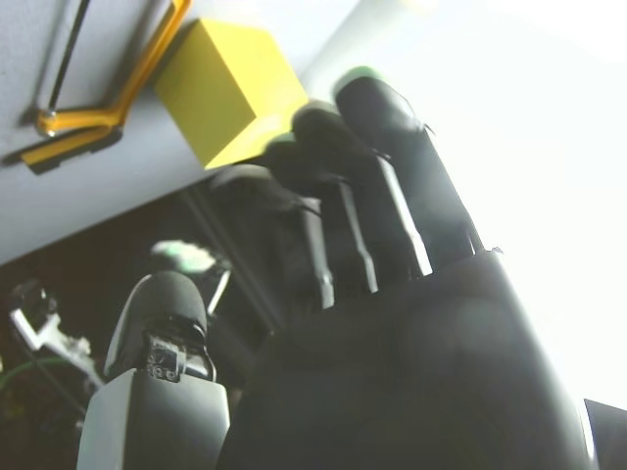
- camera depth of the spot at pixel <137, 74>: 307 mm
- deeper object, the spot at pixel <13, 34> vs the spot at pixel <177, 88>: the spot at pixel <177, 88>
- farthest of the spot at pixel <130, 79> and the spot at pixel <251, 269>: the spot at pixel <251, 269>
